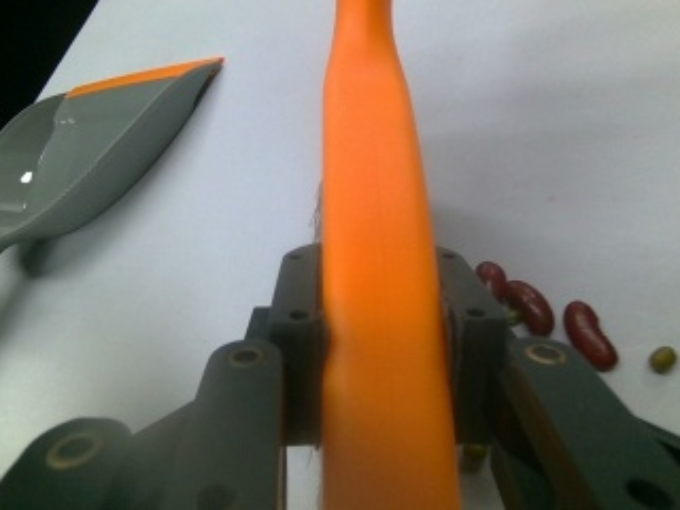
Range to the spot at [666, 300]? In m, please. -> Somewhere near 0.112 meters.
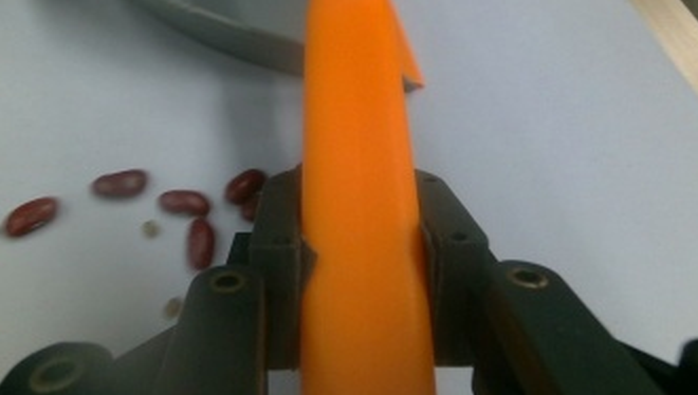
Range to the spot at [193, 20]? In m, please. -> Somewhere near 0.151 meters.
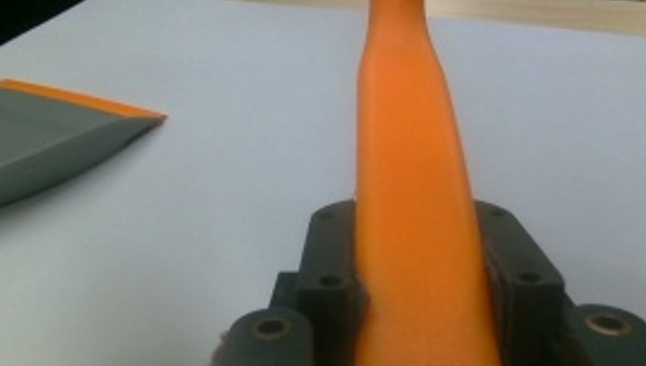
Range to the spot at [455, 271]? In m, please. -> Somewhere near 0.083 meters.
